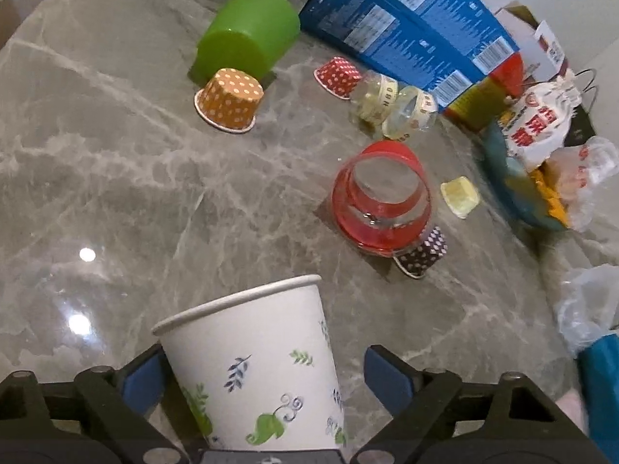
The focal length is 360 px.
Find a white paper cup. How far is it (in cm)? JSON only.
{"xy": [250, 358], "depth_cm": 11.2}
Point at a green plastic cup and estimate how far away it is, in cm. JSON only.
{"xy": [255, 27], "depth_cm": 22.8}
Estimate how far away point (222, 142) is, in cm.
23.7
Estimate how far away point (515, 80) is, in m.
0.493
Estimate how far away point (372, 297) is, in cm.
24.4
